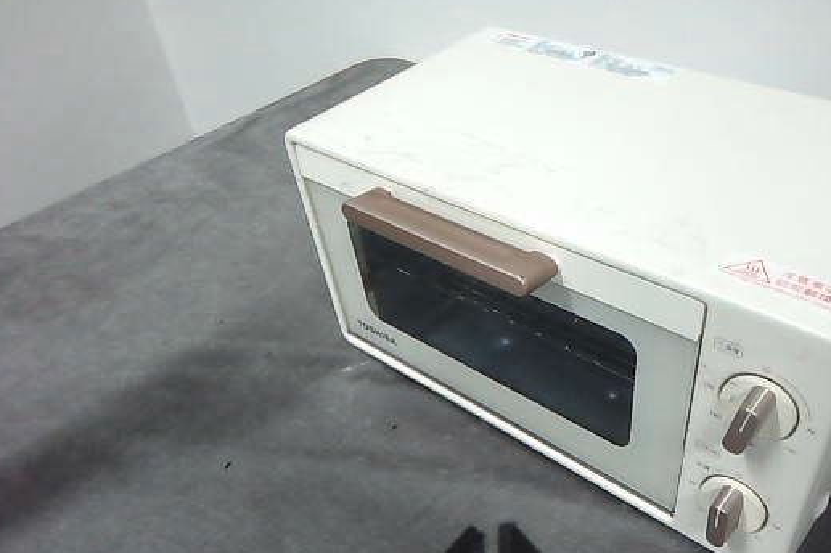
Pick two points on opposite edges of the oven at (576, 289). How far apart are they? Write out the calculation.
Real size ~ 26.5 cm
Edges: (499, 428), (698, 74)
Size in the image = sqrt((698 - 499)**2 + (428 - 74)**2) = 406 px
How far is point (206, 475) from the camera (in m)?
0.522
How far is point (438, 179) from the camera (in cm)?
40.0
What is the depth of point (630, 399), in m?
0.395
